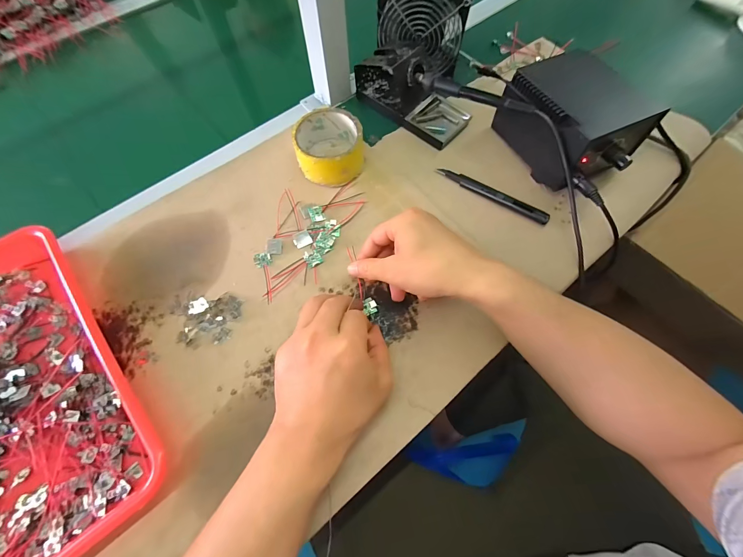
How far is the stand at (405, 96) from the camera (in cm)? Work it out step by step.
Edge pixels: (374, 52), (444, 147)
Physical size ≈ 16.2 cm
Apparent size = √((444 − 374)² + (147 − 52)²) = 118 px
Focal length ≈ 310 px
Distance = focal length × physical size ÷ apparent size = 310 × 16.2 ÷ 118 = 42.6 cm
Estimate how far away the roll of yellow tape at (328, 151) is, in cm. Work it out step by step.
Edge pixels: (328, 106), (328, 186)
Physical size ≈ 10.2 cm
Apparent size = 186 − 106 = 80 px
Distance = focal length × physical size ÷ apparent size = 310 × 10.2 ÷ 80 = 39.5 cm
